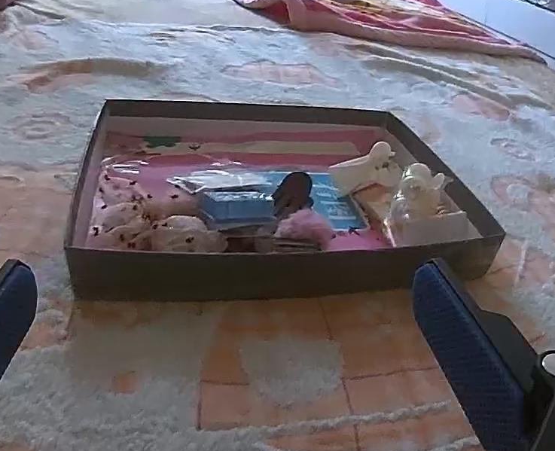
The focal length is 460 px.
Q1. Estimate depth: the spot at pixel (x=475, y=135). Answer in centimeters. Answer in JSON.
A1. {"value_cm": 57.2}

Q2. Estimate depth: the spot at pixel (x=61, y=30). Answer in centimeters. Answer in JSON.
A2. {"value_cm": 68.0}

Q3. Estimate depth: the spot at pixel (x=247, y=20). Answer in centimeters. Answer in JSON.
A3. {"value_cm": 86.4}

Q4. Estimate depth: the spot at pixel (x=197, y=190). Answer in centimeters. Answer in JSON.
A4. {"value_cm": 32.0}

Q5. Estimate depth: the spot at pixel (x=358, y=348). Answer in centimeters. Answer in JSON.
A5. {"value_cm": 26.5}

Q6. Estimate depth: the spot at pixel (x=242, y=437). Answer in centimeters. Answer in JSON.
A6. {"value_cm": 20.6}

